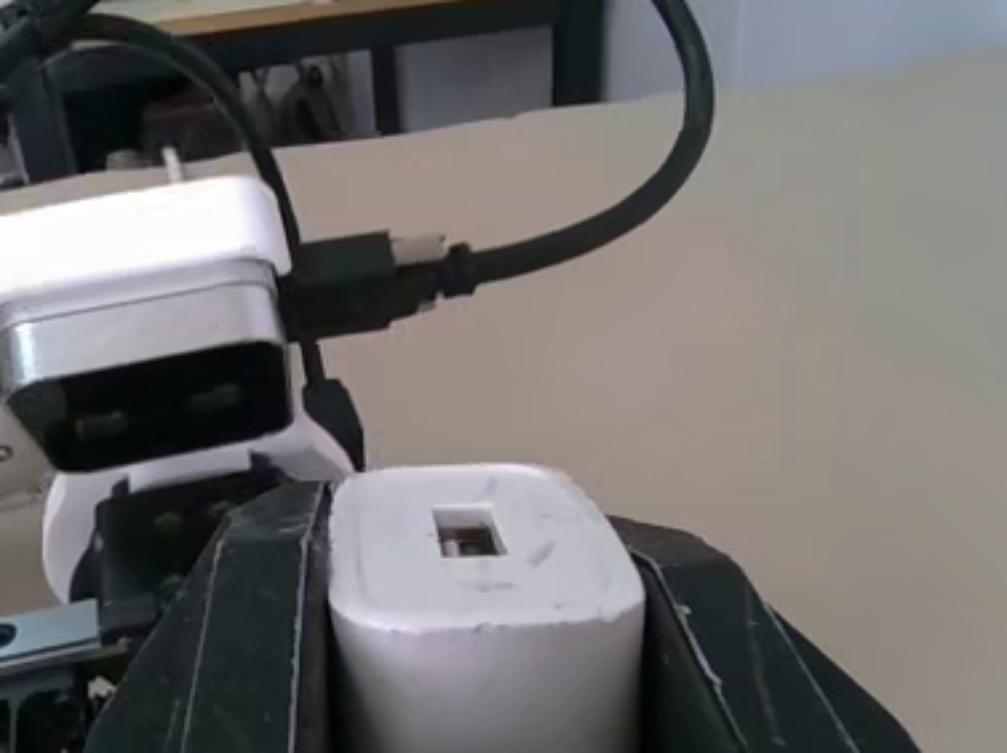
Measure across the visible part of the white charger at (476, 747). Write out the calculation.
Actual span: about 2.0 cm
Edge pixels: (345, 749), (636, 745)
Apparent span = sqrt((636 - 345)^2 + (749 - 745)^2) = 291 px
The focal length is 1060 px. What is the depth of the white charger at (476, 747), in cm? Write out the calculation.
Distance = focal length * actual span / apparent span = 1060 * 2.0 / 291 = 7.3 cm
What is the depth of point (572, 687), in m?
0.070
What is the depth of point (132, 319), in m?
0.160
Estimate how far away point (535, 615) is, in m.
0.070
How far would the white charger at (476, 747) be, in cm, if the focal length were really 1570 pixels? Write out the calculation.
Distance = focal length * actual span / apparent span = 1570 * 2.0 / 291 = 10.8 cm
